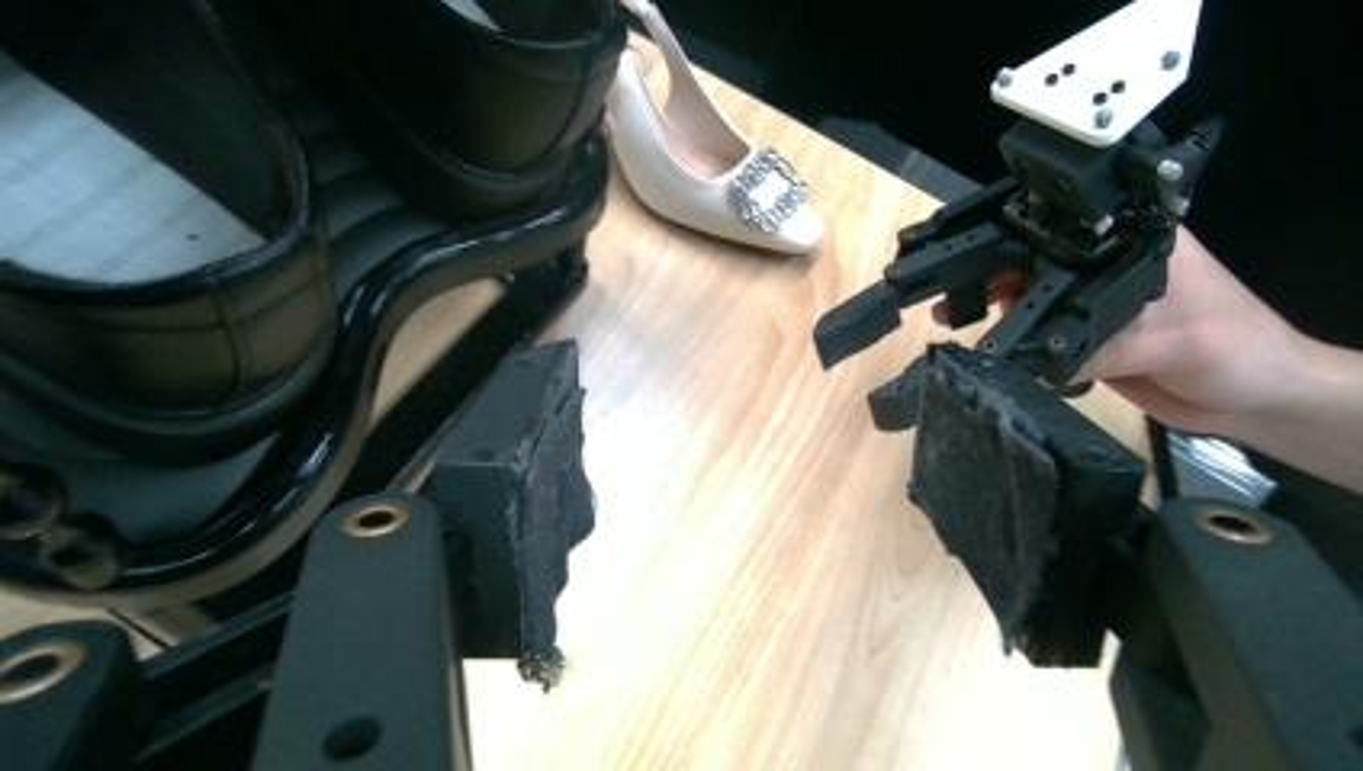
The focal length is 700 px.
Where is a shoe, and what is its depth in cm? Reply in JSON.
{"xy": [721, 184], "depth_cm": 42.7}
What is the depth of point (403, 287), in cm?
25.5
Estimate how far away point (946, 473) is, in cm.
9.8
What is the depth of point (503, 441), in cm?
7.8
